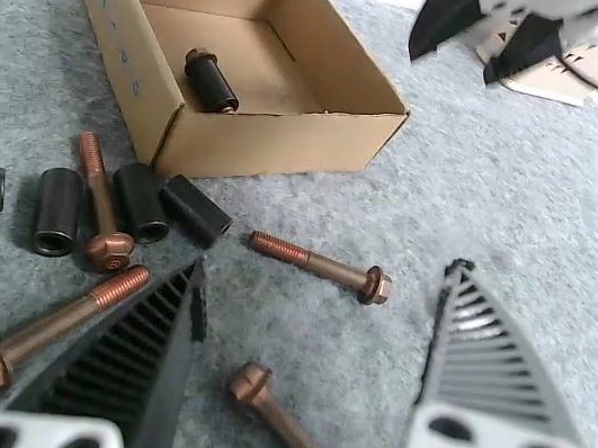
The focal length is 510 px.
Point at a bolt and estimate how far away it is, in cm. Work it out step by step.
Position in the image: (321, 265)
Endpoints: (253, 249), (390, 291)
Apparent size = √((390 - 253)² + (291 - 249)²) = 143 px
Real size ≈ 7.1 cm
Depth = focal length · real size / apparent size = 510 · 7.1 / 143 = 25.3 cm
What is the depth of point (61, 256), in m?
0.207
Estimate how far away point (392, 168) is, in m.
0.348
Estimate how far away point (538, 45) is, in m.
0.233
